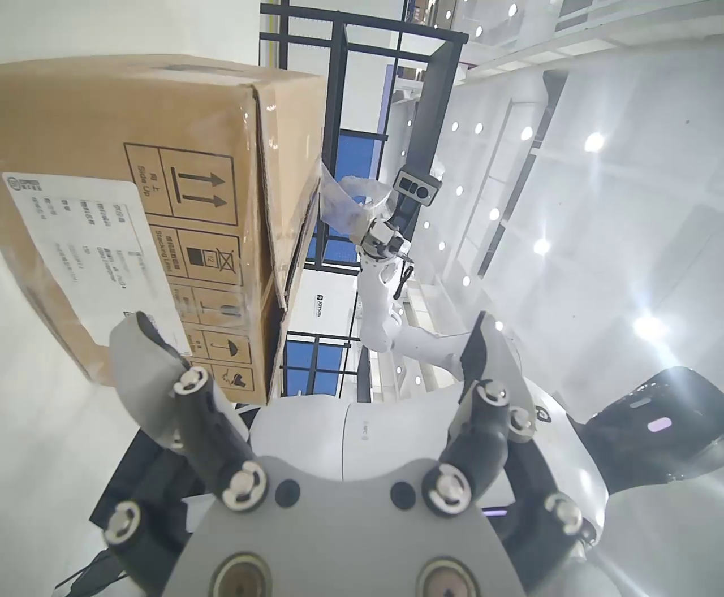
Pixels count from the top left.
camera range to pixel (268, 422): 54 cm
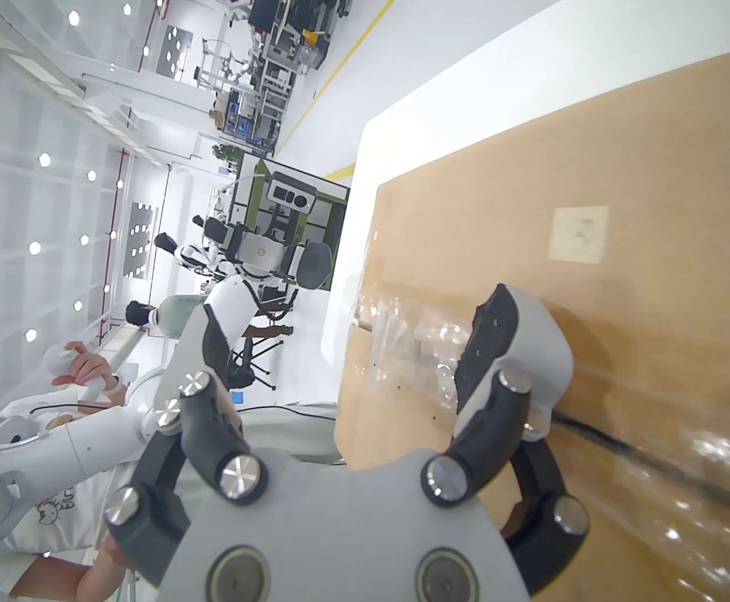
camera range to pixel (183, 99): 430 cm
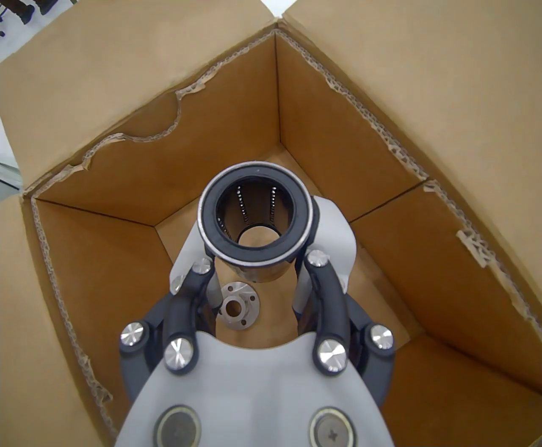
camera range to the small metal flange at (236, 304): 24 cm
